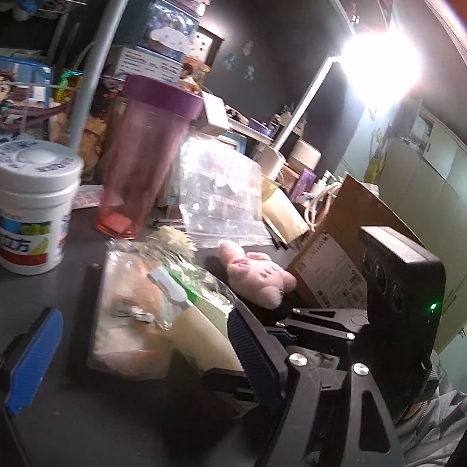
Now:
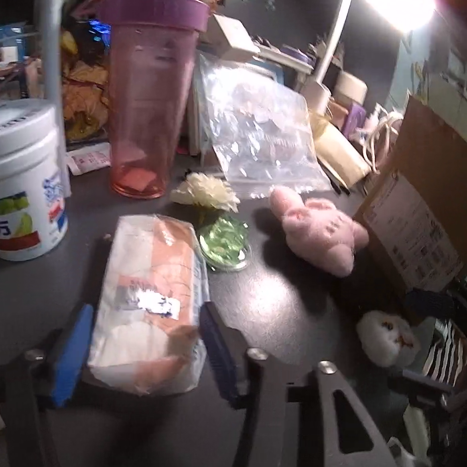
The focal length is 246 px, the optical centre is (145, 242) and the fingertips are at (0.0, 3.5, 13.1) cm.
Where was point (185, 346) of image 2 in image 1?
[161, 345]
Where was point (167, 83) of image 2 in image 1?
[159, 154]
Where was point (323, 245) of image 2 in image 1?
[257, 286]
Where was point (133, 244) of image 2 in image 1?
[120, 272]
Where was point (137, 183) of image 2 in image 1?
[117, 226]
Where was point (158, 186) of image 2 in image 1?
[132, 230]
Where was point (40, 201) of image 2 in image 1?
[57, 230]
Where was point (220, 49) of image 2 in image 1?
[199, 123]
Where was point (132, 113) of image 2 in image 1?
[128, 172]
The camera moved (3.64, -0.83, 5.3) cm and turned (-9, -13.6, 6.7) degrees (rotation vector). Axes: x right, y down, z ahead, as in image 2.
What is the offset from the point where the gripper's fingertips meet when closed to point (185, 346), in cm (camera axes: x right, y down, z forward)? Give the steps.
Same point in image 1: (161, 345)
Lens distortion: small
Corrected for the turn = (161, 345) rotated by (9, 13.6, -6.7) degrees = (229, 300)
Disparity in y = 300 - 346 = -46 px
Pixels from centre = 300 - 242 = 58 px
Depth = (focal length × move down - pixels from centre × move ahead) / disparity = (246 × (-0.83) - 58 × 5.3) / (-46) = (-204.18 - 307.4) / (-46) = -511.58 / (-46) = 11.1 cm
Right of the camera ≈ 2.0 cm
Down from the camera ≈ 5.0 cm
Offset = (right, down, depth) - fingertips = (2.0, 5.0, 11.1) - (0.0, 3.5, 13.1) = (2.0, 1.5, -2.0) cm
If I closed now, would that point be between the fingertips? yes
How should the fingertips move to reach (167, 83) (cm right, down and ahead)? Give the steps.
Same point in image 1: (159, 154)
Lens distortion: too large to triangulate
Depth ≈ 14.4 cm
Right of the camera ≈ 1.6 cm
Down from the camera ≈ -11.0 cm
Offset = (right, down, depth) - fingertips = (1.6, -11.0, 14.4) - (0.0, 3.5, 13.1) = (1.6, -14.5, 1.3) cm
If I closed now, would that point be between the fingertips? no
